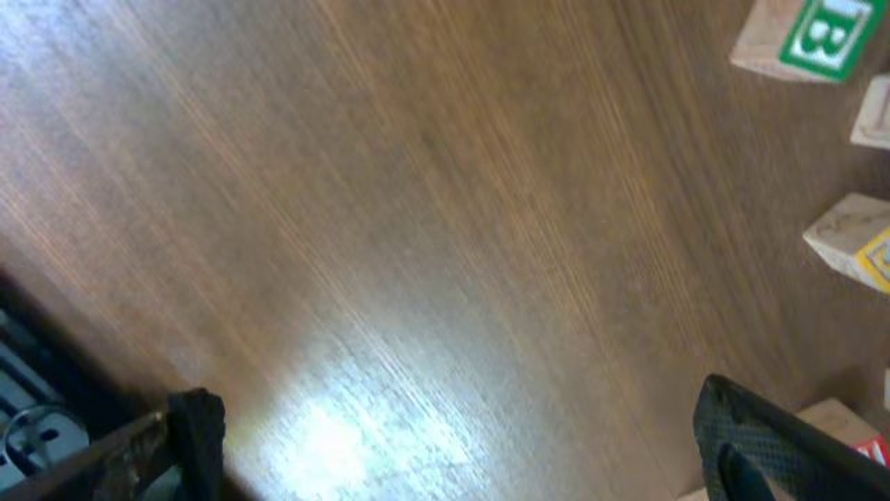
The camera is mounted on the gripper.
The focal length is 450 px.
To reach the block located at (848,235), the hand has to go right.
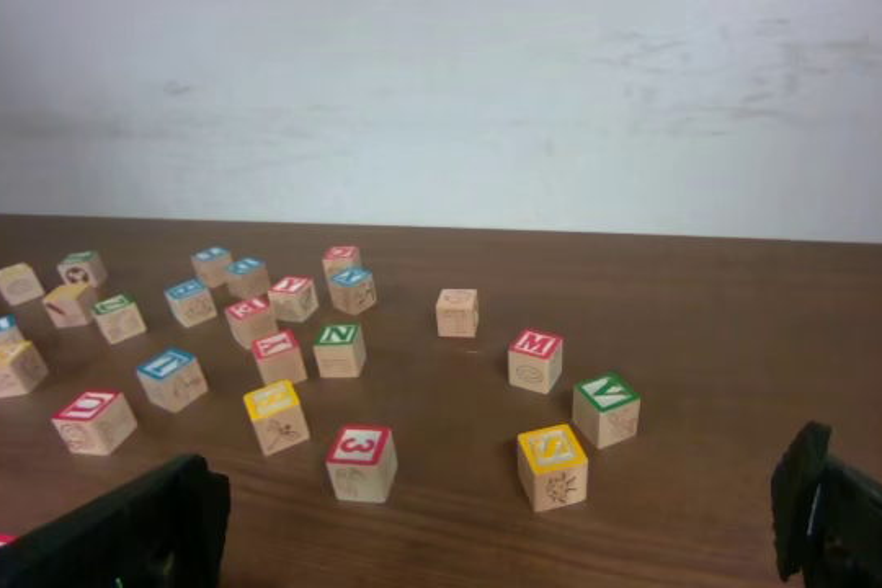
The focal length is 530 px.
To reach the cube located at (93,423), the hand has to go left.
